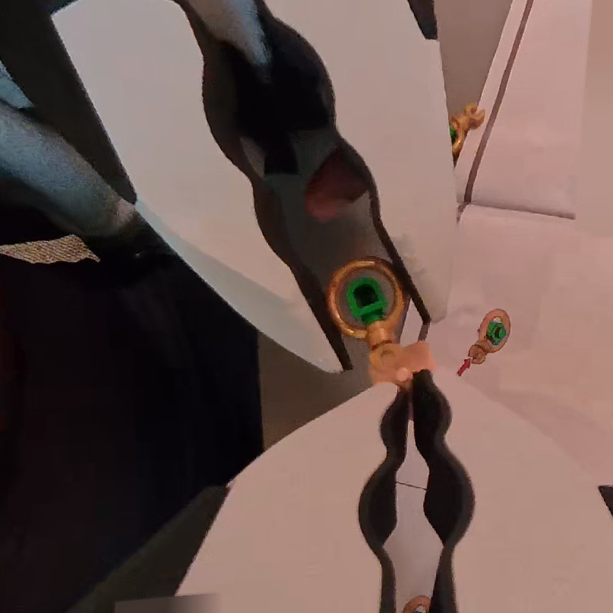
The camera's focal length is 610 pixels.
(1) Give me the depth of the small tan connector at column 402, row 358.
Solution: Roughly 14 cm.
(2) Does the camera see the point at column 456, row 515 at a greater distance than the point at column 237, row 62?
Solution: Nope.
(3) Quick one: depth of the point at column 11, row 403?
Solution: It's roughly 25 cm from the lens.
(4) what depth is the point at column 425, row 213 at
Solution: Looks like 13 cm.
